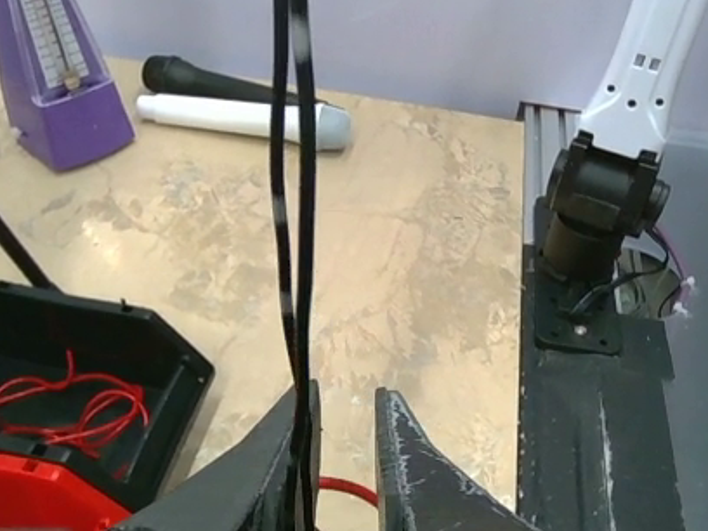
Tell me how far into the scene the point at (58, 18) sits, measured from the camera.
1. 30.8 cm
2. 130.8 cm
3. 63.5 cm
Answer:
3.
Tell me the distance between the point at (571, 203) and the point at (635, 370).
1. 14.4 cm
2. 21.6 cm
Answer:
1.
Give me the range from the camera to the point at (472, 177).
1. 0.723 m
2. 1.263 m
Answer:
1.
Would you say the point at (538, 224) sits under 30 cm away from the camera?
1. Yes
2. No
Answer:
2.
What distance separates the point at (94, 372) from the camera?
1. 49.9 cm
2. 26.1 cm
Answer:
1.
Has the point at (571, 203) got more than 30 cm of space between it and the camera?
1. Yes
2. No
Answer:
1.
